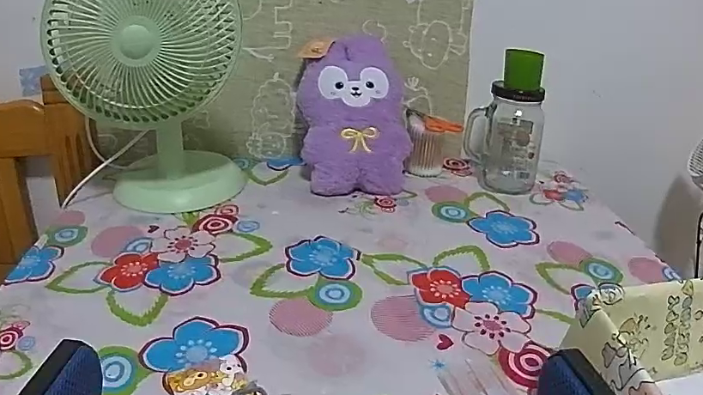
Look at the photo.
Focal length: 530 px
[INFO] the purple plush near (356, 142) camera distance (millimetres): 650
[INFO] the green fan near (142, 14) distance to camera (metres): 0.484
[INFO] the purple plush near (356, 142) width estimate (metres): 0.125
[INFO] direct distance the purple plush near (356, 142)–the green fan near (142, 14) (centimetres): 30.0
